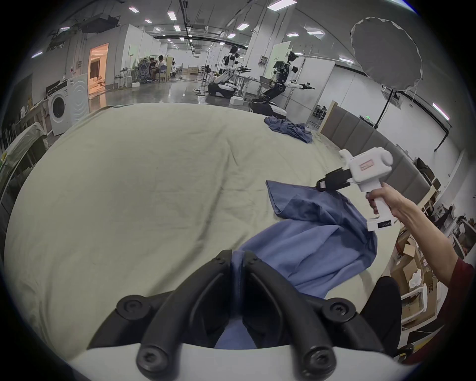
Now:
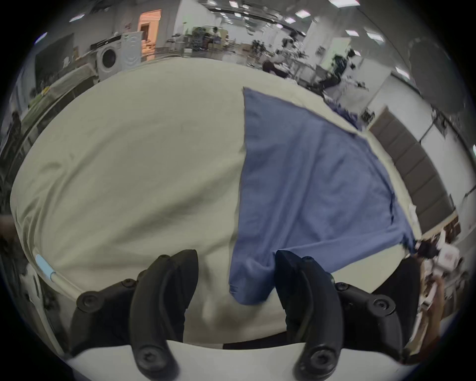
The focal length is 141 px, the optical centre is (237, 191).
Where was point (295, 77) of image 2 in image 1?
[241, 92]
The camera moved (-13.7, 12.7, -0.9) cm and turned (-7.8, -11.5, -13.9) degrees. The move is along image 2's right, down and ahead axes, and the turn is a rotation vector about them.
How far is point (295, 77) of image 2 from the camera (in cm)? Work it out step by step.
In image 1: (241, 92)
Lens distortion: too large to triangulate
Estimated depth ≈ 285.0 cm
